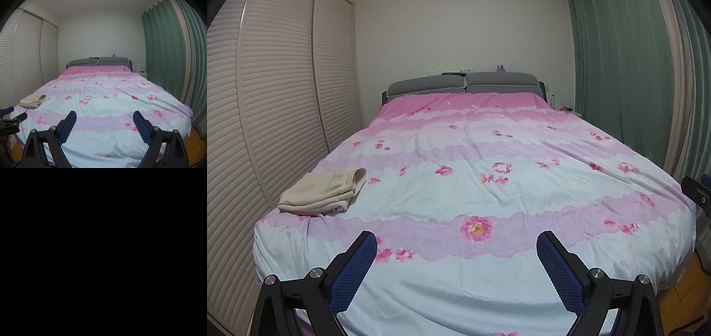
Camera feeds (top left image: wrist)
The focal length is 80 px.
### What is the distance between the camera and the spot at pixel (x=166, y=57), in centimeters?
Estimated at 125.8 centimeters.

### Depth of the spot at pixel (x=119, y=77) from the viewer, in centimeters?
It's 112.1 centimeters away.

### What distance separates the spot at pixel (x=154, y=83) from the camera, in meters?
Around 1.855 meters.

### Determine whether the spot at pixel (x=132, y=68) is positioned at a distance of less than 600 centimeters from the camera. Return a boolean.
True

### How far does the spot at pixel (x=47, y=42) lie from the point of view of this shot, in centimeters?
Maybe 152.0 centimeters.

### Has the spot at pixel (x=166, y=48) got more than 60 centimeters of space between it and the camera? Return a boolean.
True

